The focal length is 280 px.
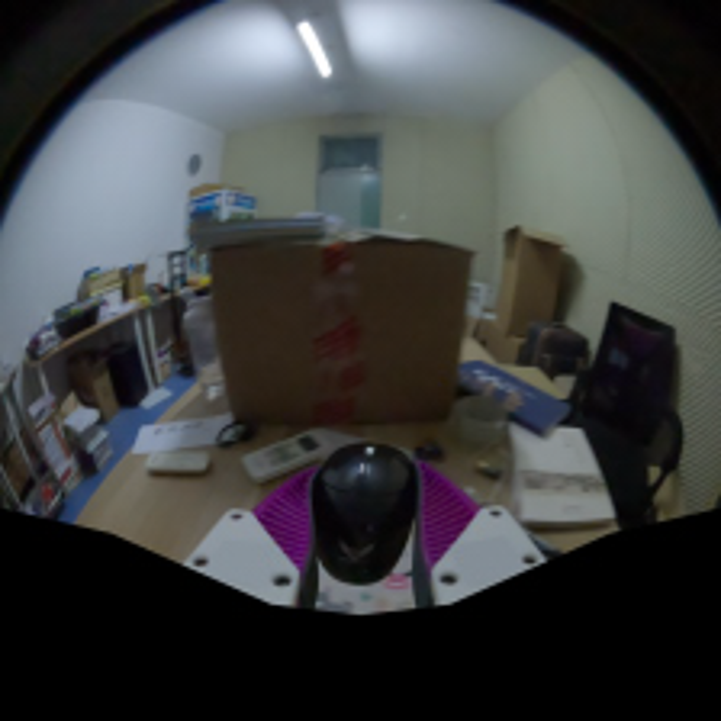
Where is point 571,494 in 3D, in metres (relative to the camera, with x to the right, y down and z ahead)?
(0.308, 0.197, 0.285)

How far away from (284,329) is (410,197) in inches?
141.65

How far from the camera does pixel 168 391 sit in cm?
195.0

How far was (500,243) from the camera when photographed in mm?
3198

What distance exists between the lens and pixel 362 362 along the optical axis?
454 millimetres

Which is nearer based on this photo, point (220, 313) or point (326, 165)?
point (220, 313)

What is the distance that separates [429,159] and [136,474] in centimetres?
417.4

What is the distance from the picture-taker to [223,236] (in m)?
0.375

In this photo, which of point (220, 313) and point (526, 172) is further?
point (526, 172)

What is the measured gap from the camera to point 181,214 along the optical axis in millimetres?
2560

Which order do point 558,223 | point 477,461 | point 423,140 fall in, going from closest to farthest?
1. point 477,461
2. point 558,223
3. point 423,140

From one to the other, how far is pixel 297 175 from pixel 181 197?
1625 mm

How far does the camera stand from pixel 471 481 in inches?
14.38

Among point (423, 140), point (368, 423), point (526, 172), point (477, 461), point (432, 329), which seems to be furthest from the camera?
point (423, 140)

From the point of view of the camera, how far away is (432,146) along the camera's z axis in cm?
293.2

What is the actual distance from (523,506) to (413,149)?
13.453ft

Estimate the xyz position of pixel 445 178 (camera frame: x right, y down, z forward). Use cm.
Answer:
(114.3, -244.0, 309.0)

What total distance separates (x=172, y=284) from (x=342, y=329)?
2407mm

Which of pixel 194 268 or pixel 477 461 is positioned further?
pixel 194 268

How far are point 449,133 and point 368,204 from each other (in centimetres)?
168.1

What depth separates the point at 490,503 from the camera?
317mm

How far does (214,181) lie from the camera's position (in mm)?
3060

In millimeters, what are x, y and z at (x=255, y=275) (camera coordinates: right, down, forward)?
(-156, -126, 385)
